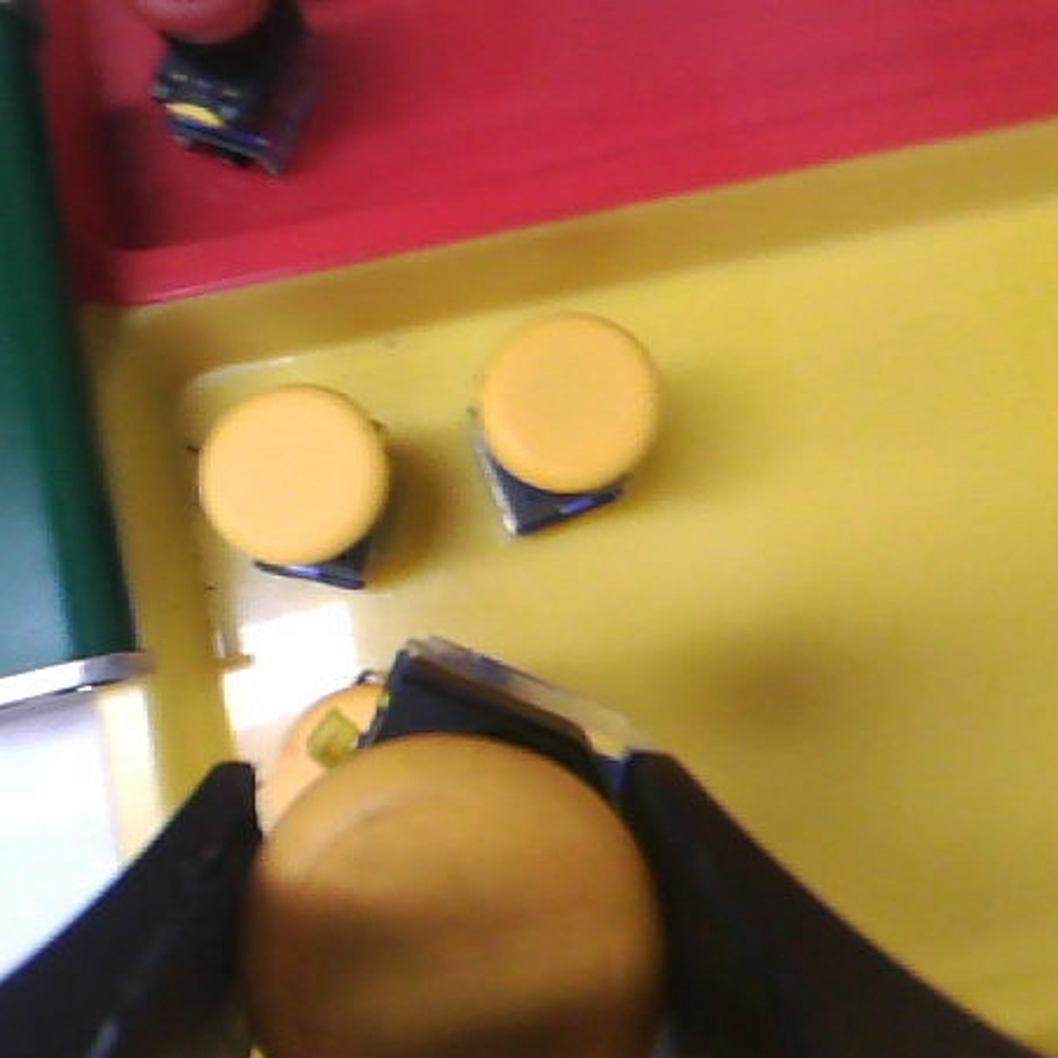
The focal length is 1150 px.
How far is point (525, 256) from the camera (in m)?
0.297
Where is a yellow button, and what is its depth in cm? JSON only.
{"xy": [569, 392], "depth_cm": 23.7}
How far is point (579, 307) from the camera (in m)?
0.316
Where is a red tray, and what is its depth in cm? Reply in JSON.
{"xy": [471, 118], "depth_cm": 32.2}
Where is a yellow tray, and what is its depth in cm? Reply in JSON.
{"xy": [885, 591], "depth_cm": 30.6}
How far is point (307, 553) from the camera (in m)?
0.234
